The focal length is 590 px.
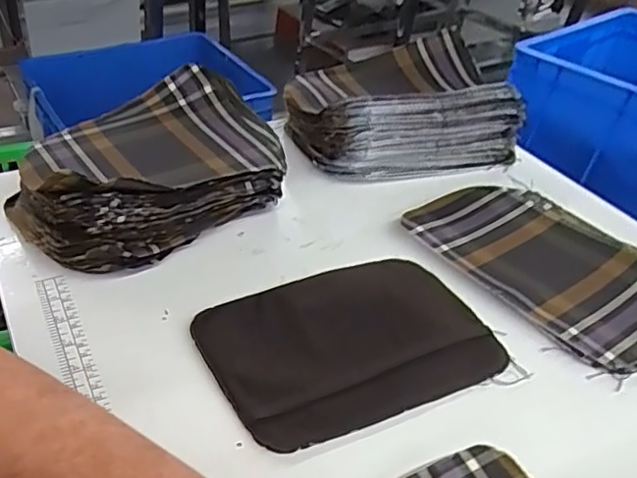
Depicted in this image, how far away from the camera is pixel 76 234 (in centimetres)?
41.5

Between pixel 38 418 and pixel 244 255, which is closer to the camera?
pixel 38 418

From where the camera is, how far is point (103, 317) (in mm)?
412

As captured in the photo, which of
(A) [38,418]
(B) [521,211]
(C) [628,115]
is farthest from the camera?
(C) [628,115]

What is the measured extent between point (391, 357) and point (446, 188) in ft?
0.76

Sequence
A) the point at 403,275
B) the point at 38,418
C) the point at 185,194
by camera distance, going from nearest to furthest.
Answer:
the point at 38,418 → the point at 185,194 → the point at 403,275

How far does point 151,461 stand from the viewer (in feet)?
0.82

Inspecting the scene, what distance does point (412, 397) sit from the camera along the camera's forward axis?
392 mm

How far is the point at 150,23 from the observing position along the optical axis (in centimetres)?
241.7

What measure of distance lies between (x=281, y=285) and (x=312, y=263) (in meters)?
0.04

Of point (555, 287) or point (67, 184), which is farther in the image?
point (555, 287)

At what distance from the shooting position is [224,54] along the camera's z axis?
184.9 cm

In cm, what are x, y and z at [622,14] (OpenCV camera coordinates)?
(54.4, -40.6, 133.4)

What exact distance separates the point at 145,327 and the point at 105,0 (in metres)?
1.54

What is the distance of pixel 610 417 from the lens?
41.6 cm

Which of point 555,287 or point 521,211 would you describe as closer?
point 555,287

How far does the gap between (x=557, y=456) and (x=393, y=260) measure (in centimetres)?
18.4

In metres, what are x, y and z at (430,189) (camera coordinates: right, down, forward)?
(0.096, -0.041, 0.590)

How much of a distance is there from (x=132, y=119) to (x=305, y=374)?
294 mm

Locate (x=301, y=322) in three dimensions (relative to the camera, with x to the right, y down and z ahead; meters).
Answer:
(-0.014, 0.061, 0.428)

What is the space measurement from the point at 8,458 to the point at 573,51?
132.4cm

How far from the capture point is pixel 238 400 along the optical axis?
1.187 ft

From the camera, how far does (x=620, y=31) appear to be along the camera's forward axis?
133.5 cm
